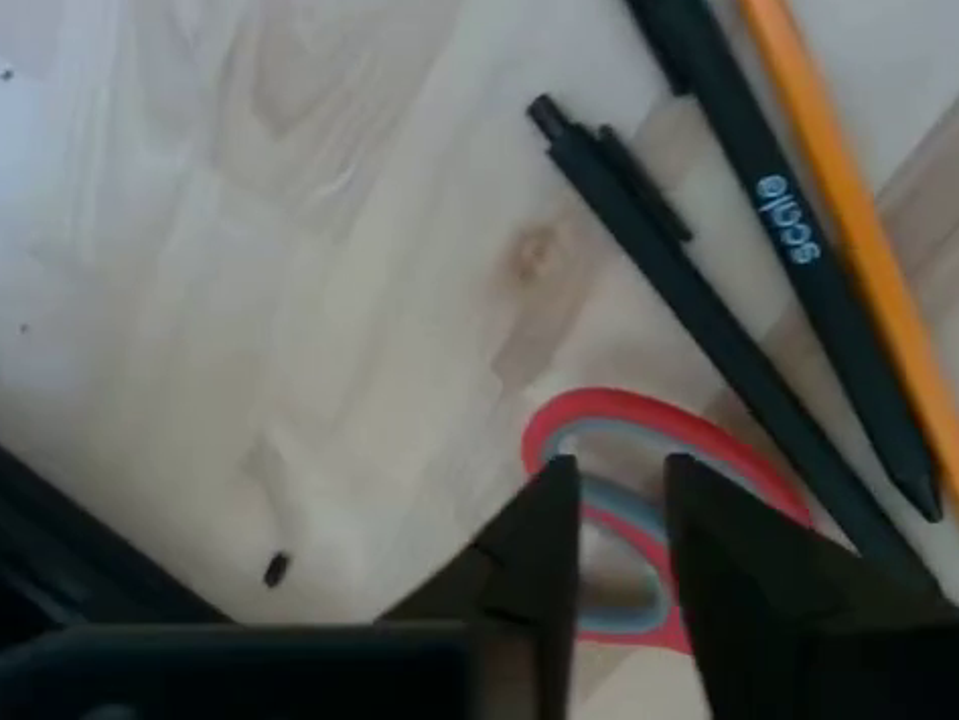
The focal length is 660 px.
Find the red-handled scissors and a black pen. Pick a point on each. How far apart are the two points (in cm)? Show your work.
Red-handled scissors: at (593, 408), depth ≈ 15.4 cm
Black pen: at (611, 181), depth ≈ 13.8 cm
Gap in the image plane ≈ 4.9 cm
Depth gap = 15.4 - 13.8 = 1.6 cm
Distance = sqrt(gap in the image plane^2 + depth gap^2) = sqrt(4.9^2 + 1.6^2) = 5.2 cm
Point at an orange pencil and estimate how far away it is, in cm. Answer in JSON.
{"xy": [781, 47], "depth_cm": 12.3}
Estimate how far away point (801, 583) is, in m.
0.06
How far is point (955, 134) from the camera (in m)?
0.12
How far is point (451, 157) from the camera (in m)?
0.15
